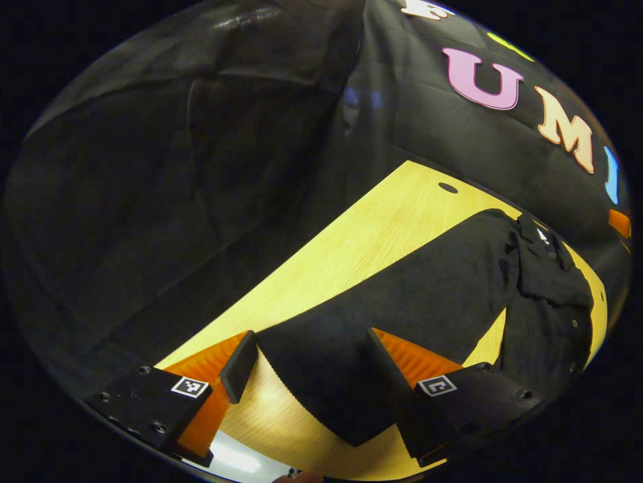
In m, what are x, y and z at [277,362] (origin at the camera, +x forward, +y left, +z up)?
(0.119, 0.029, -0.092)

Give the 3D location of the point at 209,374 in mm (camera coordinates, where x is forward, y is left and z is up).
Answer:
(72, 53, -72)

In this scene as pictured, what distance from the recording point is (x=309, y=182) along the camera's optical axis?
2.327 ft

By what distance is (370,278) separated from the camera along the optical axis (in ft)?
0.609

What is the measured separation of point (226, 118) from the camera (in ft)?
0.843

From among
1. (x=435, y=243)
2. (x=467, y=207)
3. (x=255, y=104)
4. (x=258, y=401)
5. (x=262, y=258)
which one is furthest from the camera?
(x=262, y=258)

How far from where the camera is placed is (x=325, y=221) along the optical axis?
0.882 m

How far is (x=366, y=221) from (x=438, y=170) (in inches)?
24.79

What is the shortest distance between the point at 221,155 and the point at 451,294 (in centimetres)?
38.0

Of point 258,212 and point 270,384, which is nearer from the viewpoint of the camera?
point 270,384

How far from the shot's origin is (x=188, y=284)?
336mm

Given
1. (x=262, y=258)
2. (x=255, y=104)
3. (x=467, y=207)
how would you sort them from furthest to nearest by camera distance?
(x=262, y=258), (x=467, y=207), (x=255, y=104)

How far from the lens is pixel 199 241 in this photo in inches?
13.00

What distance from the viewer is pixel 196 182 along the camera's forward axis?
0.274 meters

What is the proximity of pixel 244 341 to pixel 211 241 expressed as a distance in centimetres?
29.9

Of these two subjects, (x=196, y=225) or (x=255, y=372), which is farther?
(x=196, y=225)

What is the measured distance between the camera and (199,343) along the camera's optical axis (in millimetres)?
119

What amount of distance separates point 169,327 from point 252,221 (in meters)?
0.315

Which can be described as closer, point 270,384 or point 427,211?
point 270,384

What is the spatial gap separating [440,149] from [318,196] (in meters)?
0.520

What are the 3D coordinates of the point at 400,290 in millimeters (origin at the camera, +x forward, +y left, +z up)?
(177, -71, -50)

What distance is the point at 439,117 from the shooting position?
1.819ft

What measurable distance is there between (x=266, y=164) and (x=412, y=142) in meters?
0.592
